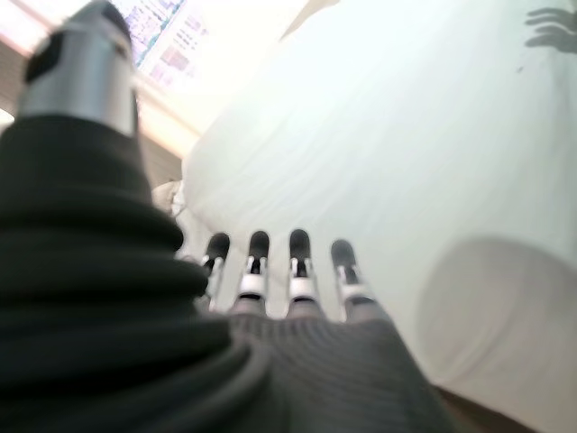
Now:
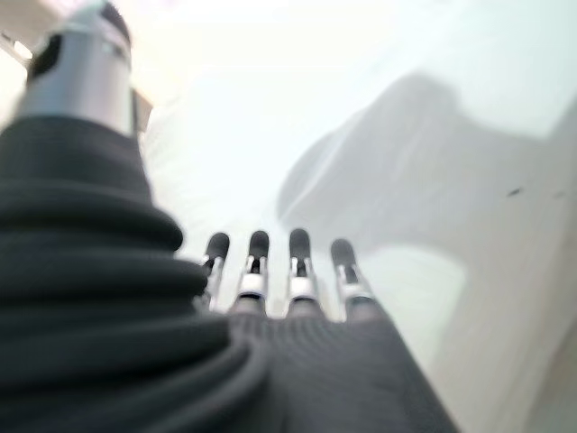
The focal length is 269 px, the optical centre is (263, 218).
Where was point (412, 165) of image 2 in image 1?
[417, 168]
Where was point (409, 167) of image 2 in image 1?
[415, 170]
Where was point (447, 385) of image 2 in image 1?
[488, 336]
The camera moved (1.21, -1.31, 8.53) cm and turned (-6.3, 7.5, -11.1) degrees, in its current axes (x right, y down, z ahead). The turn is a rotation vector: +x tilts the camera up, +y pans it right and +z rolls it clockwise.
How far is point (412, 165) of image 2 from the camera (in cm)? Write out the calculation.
Same point in image 1: (417, 168)
Lens distortion: small
Without the rotation = (417, 168) rotated by (6.3, -7.5, 11.1) degrees = (385, 167)
Disparity in x = 385 - 412 = -27 px
Pixels from centre = 385 - 263 = 122 px
Depth = (focal length * move right - pixels from centre * move ahead) / disparity = (269 * 1.21 - 122 * 8.53) / (-27) = (325.49 - 1040.66) / (-27) = -715.17 / (-27) = 26.5 cm
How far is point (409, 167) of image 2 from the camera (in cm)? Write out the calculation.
Same point in image 1: (415, 170)
Lens distortion: small
Without the rotation = (415, 170) rotated by (6.3, -7.5, 11.1) degrees = (383, 169)
Disparity in x = 383 - 409 = -26 px
Pixels from centre = 383 - 263 = 120 px
Depth = (focal length * move right - pixels from centre * move ahead) / disparity = (269 * 1.21 - 120 * 8.53) / (-26) = (325.49 - 1023.6) / (-26) = -698.11 / (-26) = 26.9 cm
